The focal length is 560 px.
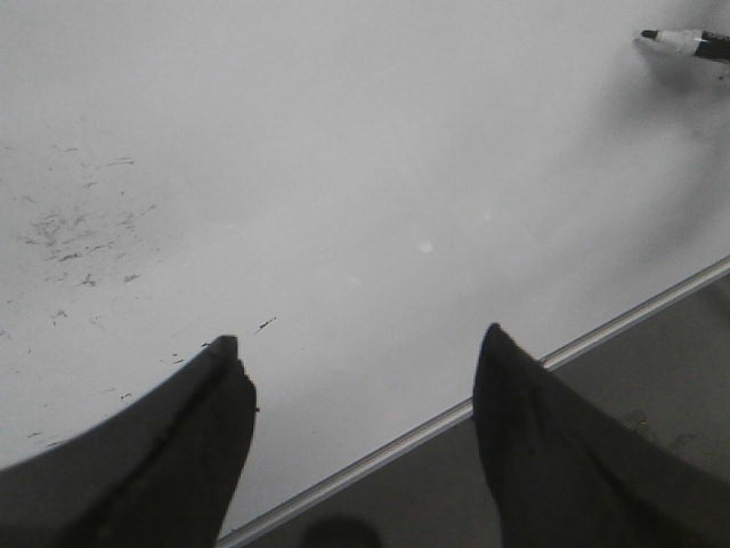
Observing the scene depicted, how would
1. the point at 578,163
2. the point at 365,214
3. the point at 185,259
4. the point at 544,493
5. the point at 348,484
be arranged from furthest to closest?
the point at 348,484 > the point at 578,163 > the point at 365,214 > the point at 185,259 > the point at 544,493

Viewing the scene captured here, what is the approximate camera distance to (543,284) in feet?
1.320

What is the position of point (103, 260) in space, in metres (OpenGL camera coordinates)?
(-0.136, -0.006, -0.292)

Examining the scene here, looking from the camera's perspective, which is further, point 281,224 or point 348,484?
point 348,484

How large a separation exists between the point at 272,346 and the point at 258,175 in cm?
11.3

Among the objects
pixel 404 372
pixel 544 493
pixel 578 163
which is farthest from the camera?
pixel 404 372

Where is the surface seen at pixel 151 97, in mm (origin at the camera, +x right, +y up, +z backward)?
(-101, 71, -264)

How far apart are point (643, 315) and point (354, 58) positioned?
32.3cm

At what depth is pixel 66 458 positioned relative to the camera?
0.072 metres

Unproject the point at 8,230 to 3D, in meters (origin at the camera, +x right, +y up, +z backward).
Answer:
(-0.171, 0.009, -0.271)

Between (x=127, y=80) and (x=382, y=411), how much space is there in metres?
0.275

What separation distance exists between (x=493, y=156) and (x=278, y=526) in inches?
12.46

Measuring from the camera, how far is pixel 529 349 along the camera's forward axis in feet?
1.413

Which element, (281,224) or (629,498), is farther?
(281,224)

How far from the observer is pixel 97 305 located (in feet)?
0.989

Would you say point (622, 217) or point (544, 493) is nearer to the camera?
point (544, 493)

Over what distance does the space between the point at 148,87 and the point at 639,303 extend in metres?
0.391

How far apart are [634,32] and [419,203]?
0.162 meters

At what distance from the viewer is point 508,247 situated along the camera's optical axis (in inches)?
14.81

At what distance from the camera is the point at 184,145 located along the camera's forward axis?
0.915 feet

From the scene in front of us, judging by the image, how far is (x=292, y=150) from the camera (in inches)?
11.78

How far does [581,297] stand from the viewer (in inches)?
16.64

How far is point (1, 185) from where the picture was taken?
0.855 ft
